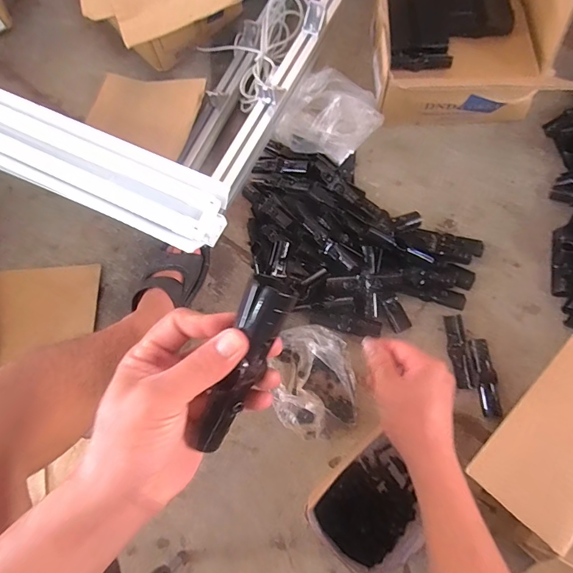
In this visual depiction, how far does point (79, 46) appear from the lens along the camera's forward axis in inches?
40.58

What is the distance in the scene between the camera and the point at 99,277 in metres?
0.810

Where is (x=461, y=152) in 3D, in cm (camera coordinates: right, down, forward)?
(37.4, -28.6, 84.8)

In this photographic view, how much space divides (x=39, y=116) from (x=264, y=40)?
1.732 ft

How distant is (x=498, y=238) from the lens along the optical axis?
0.776 meters

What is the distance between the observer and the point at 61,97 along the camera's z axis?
3.258 ft

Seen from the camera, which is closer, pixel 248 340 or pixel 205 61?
pixel 248 340

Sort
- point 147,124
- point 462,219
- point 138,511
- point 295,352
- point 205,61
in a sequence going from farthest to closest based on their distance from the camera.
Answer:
point 205,61
point 147,124
point 462,219
point 295,352
point 138,511

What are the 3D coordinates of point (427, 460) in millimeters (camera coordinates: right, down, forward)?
(125, 154, 353)

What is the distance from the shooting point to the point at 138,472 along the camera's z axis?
0.239 m

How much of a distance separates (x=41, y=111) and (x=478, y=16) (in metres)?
0.955

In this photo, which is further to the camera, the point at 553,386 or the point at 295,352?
the point at 295,352

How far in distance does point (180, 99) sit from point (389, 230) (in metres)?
0.534

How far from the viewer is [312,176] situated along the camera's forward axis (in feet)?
2.687

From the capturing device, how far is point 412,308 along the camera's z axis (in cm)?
74.0

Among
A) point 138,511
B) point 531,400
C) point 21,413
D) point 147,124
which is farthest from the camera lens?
point 147,124

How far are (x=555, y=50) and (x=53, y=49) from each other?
1171 millimetres

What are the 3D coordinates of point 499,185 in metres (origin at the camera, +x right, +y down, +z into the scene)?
(0.436, -0.207, 0.812)

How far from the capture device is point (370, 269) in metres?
0.718

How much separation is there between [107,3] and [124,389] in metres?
1.002

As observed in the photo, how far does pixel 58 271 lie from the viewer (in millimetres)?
813

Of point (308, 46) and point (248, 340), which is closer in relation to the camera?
point (248, 340)

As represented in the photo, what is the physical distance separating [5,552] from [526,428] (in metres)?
0.589
